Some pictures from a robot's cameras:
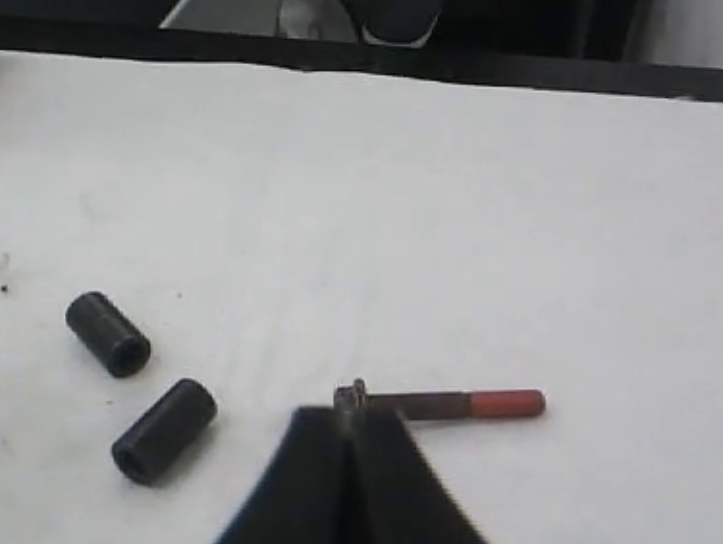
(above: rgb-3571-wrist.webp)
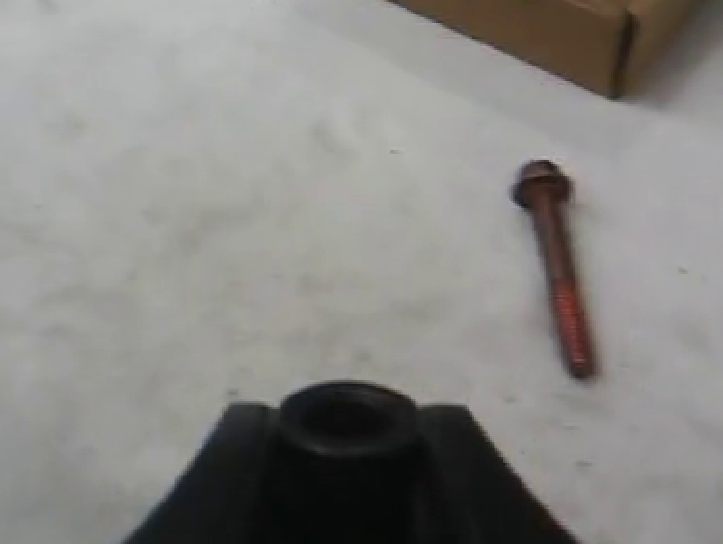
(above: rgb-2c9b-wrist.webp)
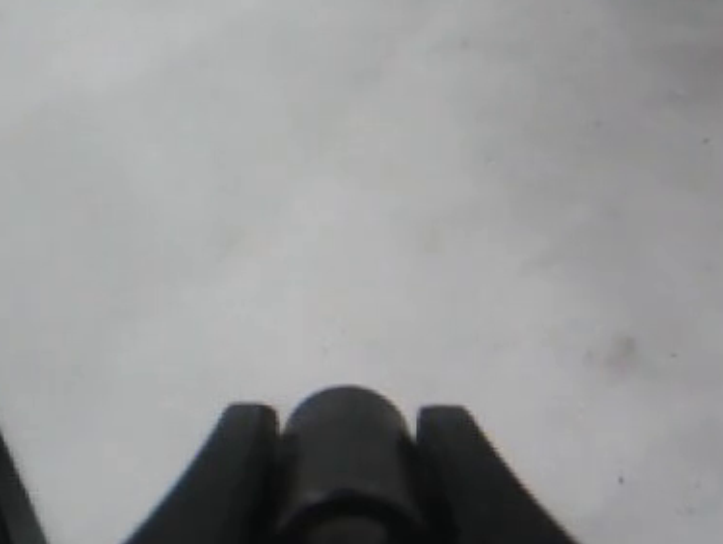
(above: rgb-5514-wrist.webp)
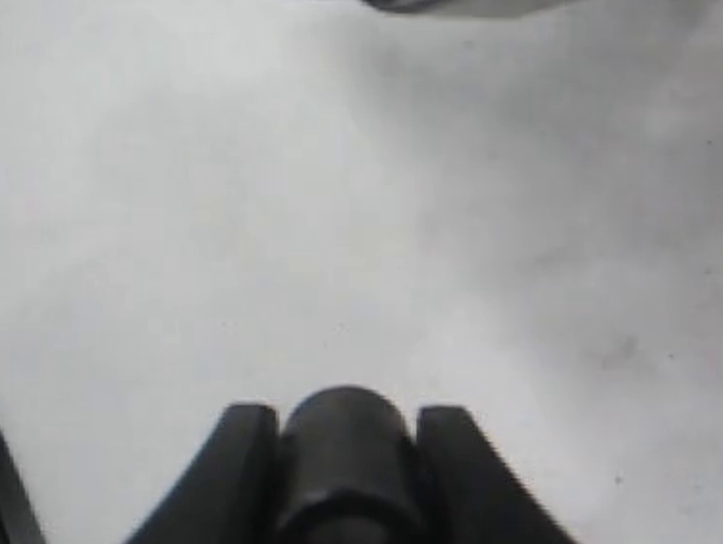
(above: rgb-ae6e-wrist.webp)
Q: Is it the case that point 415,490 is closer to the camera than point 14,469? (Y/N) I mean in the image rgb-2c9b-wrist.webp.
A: Y
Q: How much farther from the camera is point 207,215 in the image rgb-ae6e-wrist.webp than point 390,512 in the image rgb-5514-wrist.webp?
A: 129mm
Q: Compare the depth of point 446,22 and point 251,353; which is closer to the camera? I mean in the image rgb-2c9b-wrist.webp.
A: point 251,353
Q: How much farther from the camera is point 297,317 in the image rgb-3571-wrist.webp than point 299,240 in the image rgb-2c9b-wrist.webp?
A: 59mm
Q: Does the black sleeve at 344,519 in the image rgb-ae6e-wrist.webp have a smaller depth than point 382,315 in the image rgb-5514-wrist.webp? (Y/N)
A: Y
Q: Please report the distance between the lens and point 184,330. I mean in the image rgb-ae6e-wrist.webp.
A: approx. 214mm
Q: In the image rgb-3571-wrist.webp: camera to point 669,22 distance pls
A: approx. 1210mm
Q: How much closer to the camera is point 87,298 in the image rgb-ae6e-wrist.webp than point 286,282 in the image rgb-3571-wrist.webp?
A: 181mm
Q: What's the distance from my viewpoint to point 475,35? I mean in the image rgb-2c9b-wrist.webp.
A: approx. 370mm
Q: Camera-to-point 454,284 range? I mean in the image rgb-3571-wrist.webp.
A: approx. 409mm
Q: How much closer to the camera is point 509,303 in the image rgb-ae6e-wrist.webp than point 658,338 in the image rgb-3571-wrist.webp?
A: 191mm
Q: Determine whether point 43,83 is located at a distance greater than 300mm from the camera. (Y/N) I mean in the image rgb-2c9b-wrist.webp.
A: Y
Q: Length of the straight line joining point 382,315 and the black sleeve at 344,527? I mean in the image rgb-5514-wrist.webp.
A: approx. 113mm
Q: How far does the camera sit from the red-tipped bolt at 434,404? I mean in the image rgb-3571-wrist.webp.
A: approx. 341mm
